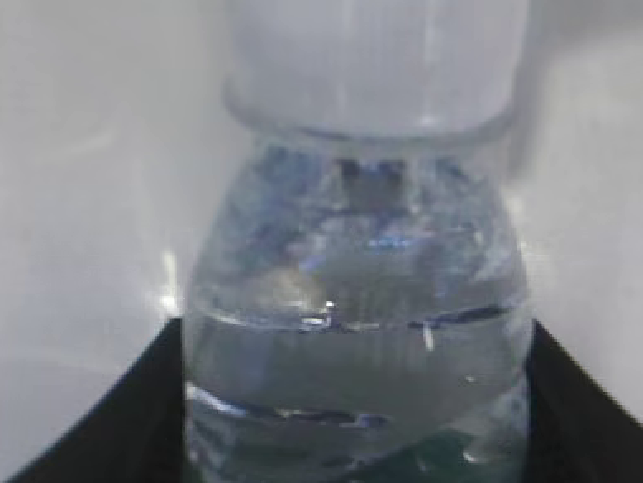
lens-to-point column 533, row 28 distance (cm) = 12.2
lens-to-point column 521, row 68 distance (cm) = 12.5
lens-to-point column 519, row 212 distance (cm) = 13.9
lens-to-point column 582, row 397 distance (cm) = 9.3
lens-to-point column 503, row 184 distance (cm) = 13.4
